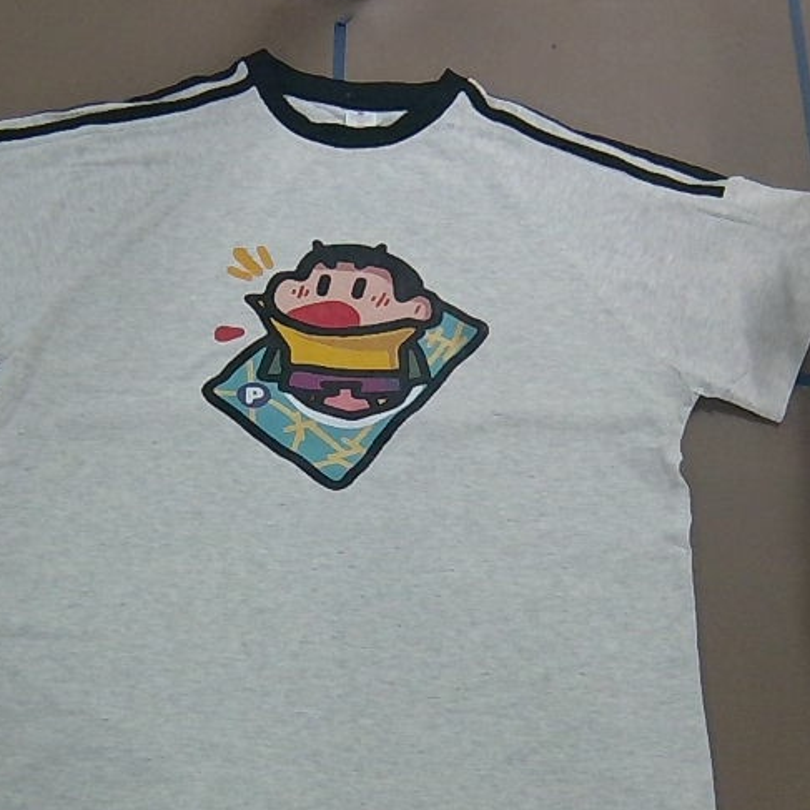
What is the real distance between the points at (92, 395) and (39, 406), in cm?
4.1
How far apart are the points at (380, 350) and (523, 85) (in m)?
0.286
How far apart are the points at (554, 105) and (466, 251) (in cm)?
16.6
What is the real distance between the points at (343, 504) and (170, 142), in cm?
35.6
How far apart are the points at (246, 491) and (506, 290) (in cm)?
26.6
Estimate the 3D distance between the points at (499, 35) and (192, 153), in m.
0.293
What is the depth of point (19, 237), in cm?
93.8
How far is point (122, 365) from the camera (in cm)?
90.0
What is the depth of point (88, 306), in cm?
91.5
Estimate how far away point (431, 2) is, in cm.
103.2
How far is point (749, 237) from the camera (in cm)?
94.3
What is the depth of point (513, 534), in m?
0.855
